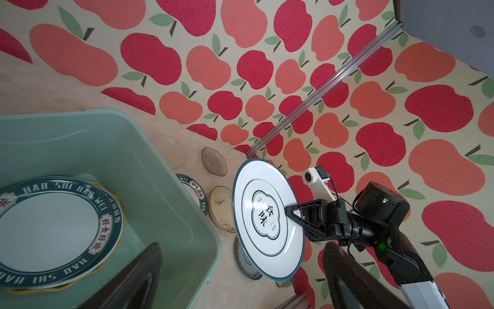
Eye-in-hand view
Question: By how much should the gripper move forward to bring its tips level with the lettered plate located at x=60, y=217, in metres?
Answer: 0.180

Question: What's the left-right separation from the fingertips to the lettered plate located at x=60, y=217, in metres? Count right as positive.
Answer: -0.338

